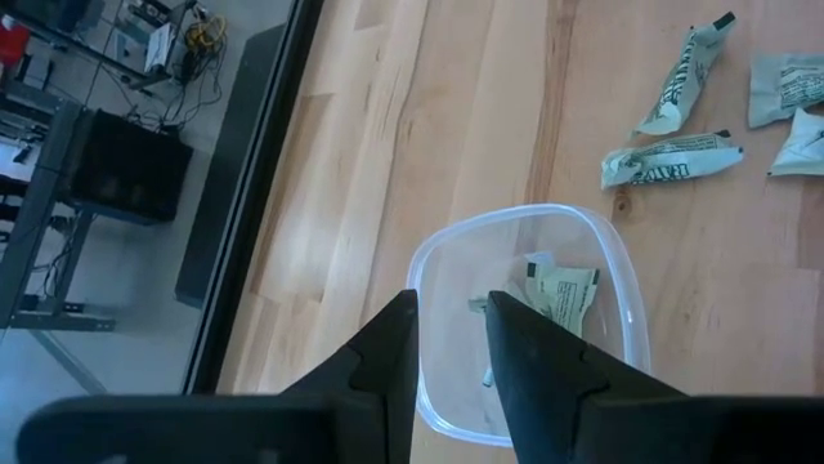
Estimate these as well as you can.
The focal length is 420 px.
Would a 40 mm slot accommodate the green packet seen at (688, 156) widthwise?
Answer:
Yes.
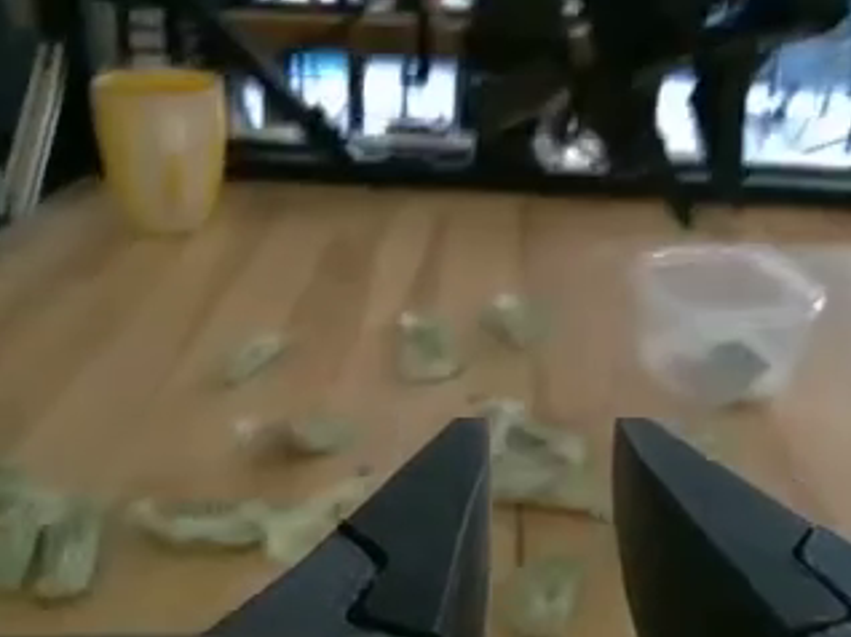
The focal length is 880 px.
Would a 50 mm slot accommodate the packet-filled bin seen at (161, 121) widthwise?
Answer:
No.
